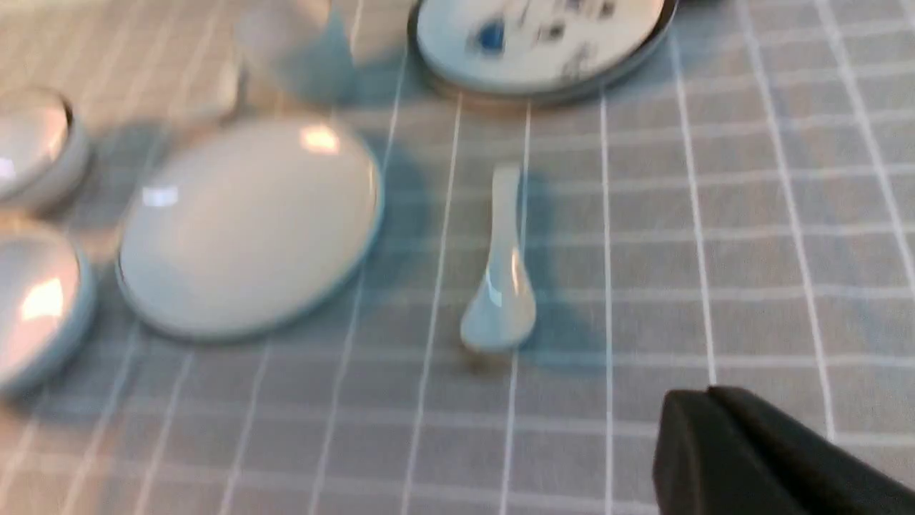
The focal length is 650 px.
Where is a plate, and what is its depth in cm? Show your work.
Location: (255, 215)
Edges: (125, 295), (375, 162)
Size in pixels = sqrt((375 - 125)**2 + (295 - 162)**2) = 283 px
Actual size ~ 17.7 cm
Distance from the camera = focal length * actual size / size in pixels = 650 * 17.7 / 283 = 40.7 cm
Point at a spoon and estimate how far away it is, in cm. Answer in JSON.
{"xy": [500, 315], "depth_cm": 34.6}
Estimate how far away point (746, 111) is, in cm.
40.4
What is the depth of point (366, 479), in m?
0.330
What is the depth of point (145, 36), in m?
0.610
